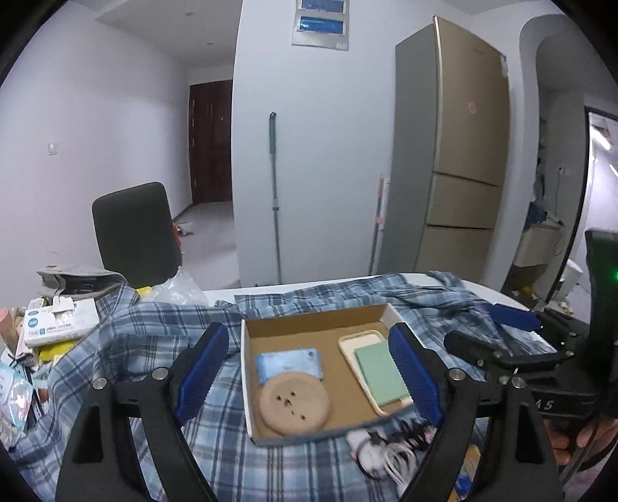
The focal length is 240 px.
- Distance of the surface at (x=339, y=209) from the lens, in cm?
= 141.8
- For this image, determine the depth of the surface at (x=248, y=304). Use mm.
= 413
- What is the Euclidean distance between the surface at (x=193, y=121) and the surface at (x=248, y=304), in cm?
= 404.9
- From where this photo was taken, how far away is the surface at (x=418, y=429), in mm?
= 202
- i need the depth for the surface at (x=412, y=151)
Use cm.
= 105.0
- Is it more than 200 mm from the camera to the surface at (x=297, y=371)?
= yes
